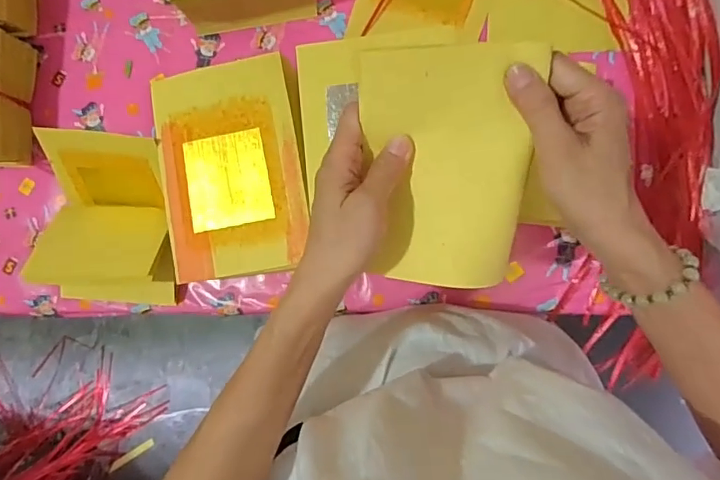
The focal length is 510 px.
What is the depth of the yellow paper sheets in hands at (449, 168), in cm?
33.3
